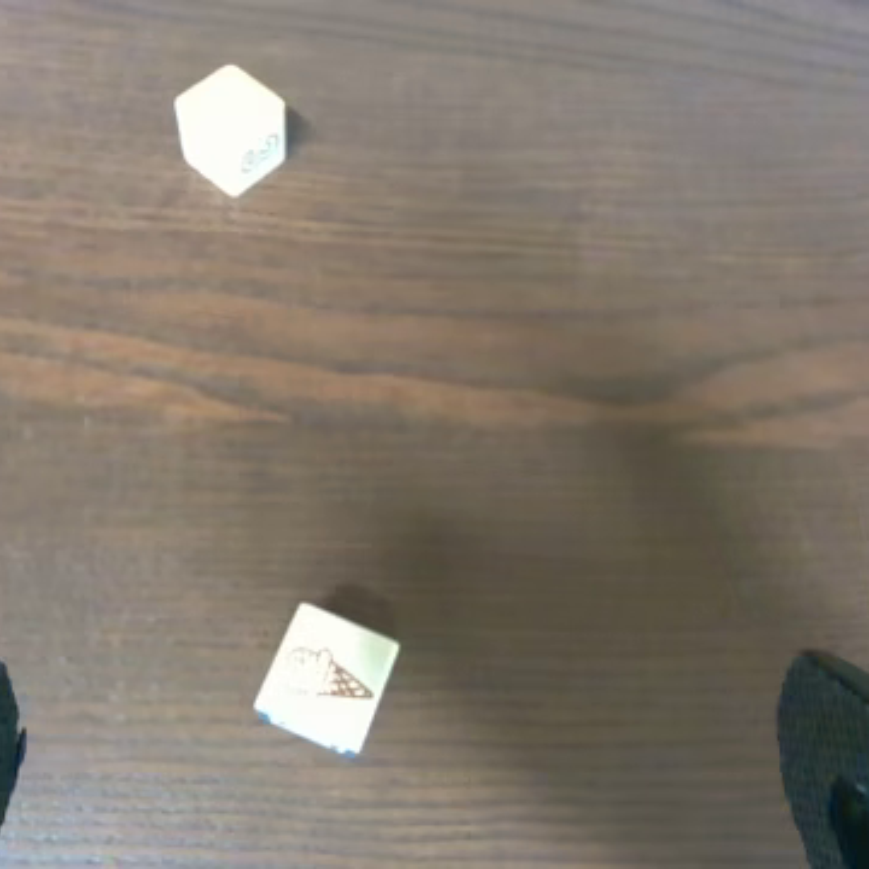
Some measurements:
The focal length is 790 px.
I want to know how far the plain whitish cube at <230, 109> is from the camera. ~11.4 in.
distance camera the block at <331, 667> ~8.2 in.
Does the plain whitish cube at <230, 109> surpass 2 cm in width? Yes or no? Yes.
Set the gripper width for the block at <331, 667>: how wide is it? ~1.2 in.
